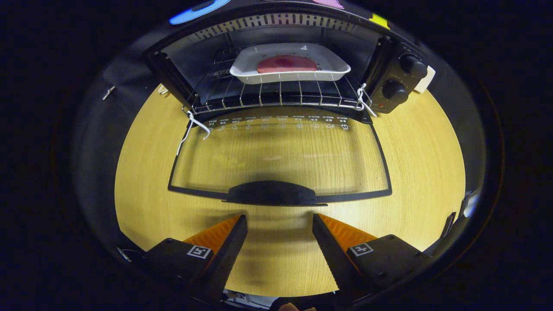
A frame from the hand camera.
Of the spot at pixel 217,254 and the spot at pixel 203,141, the one sitting further away is the spot at pixel 203,141.
The range from the camera to the spot at pixel 287,171 is 7.3 inches.
The camera's distance to the spot at pixel 362,79 comes out to 5.2 inches.
A straight line from the spot at pixel 262,176 to the spot at pixel 184,170 would be 5.3 inches long.
Between the spot at pixel 362,79 and the spot at pixel 203,141, the distance is 10.3 inches.
The estimated depth of the spot at pixel 262,176 from the camera is 7.3 inches.
A straight line from the spot at pixel 217,254 to the spot at pixel 287,171 would be 5.5 inches long.
